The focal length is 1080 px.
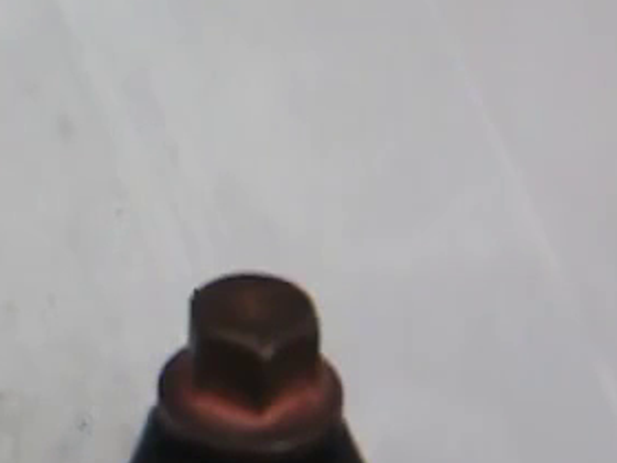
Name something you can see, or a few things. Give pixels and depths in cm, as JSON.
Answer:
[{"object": "bolt", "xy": [245, 358], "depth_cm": 9.5}]

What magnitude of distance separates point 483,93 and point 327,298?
0.204 metres

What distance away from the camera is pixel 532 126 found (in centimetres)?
62.5

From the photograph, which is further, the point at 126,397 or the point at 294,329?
the point at 126,397

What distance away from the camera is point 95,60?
0.463 meters

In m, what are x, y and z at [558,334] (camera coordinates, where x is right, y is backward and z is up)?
(0.136, -0.612, -0.055)

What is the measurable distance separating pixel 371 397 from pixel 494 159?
0.684 feet

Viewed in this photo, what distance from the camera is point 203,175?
478 millimetres

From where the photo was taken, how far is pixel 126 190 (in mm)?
444

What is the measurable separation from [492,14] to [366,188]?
0.151m

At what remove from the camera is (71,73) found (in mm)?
450

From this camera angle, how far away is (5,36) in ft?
1.425

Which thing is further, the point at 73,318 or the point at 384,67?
the point at 384,67

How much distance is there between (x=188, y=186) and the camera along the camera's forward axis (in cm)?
46.9

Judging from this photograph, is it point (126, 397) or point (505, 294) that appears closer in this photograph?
point (126, 397)

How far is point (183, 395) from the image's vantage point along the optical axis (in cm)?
10.0

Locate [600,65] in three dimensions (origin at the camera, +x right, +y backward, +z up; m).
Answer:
(0.156, -0.592, 0.090)

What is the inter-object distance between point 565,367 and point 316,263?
175 millimetres
